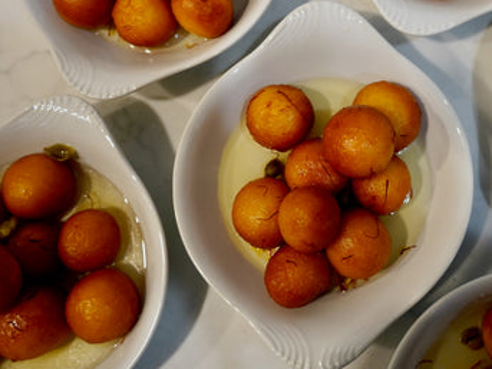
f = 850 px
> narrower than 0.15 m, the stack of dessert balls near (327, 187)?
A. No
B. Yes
B
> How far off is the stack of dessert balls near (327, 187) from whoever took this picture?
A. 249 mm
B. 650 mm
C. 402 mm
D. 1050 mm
C
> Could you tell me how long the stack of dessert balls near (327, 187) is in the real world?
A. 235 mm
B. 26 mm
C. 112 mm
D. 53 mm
C
